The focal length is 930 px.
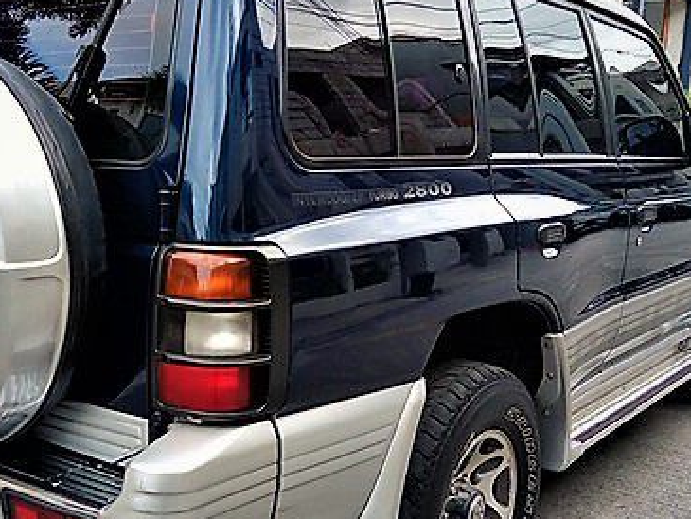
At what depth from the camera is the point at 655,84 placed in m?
4.47

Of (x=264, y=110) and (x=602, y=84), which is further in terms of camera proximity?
(x=602, y=84)

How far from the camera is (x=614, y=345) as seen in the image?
382cm

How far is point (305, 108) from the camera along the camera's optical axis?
2.24m

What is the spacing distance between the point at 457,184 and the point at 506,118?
0.46 meters

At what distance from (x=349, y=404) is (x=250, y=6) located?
96 centimetres

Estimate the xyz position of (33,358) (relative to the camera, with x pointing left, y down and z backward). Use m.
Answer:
(0.68, 0.22, -1.98)

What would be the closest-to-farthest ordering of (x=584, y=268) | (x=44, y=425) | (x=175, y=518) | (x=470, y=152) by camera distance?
(x=175, y=518) → (x=44, y=425) → (x=470, y=152) → (x=584, y=268)

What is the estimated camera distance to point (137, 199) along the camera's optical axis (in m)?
2.12

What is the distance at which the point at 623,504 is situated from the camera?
4.00 metres

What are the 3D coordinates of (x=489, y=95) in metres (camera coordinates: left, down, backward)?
(-0.45, -0.51, -2.99)

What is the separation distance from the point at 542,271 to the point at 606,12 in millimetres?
1504

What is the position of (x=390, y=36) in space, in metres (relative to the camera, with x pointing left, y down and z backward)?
(-0.12, -0.60, -2.56)

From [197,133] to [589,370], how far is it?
211cm

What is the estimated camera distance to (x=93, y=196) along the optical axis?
2.06m

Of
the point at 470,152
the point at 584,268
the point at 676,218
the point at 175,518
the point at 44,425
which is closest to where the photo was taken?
the point at 175,518

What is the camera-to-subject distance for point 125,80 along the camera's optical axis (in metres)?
2.23

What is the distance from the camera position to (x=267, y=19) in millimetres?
2158

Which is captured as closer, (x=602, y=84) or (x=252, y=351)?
(x=252, y=351)

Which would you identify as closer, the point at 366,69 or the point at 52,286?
the point at 52,286

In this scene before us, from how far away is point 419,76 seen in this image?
2654 mm

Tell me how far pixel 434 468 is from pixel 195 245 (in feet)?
3.24

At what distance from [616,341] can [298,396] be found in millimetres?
2069
